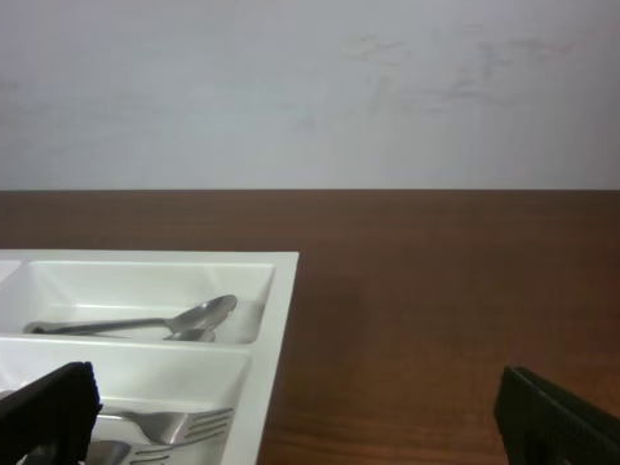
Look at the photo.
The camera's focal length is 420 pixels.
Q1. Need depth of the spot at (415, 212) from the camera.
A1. 21.7 in

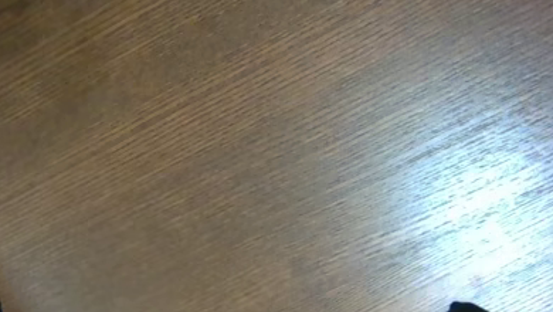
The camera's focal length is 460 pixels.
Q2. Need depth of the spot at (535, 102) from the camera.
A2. 9.4 in

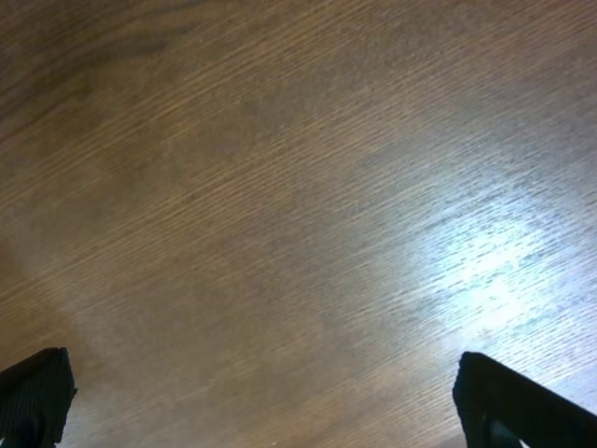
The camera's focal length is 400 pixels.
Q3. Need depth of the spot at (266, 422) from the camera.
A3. 10.2 in

